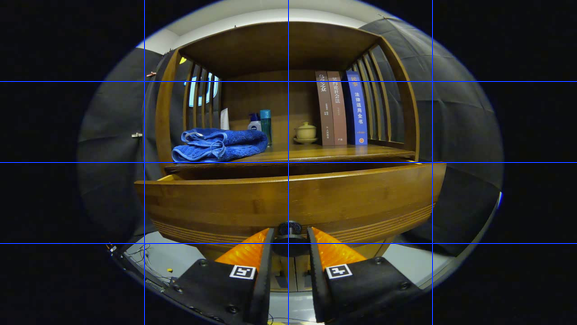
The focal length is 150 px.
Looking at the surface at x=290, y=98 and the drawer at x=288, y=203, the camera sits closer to the drawer at x=288, y=203.
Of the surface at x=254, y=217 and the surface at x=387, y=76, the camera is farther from the surface at x=387, y=76.
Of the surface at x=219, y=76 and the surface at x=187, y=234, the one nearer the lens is the surface at x=187, y=234.
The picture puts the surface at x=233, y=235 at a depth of six inches.
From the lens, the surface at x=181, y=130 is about thirty inches away.
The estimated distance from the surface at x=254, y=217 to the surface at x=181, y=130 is forty inches.
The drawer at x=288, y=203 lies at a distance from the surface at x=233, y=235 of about three inches.
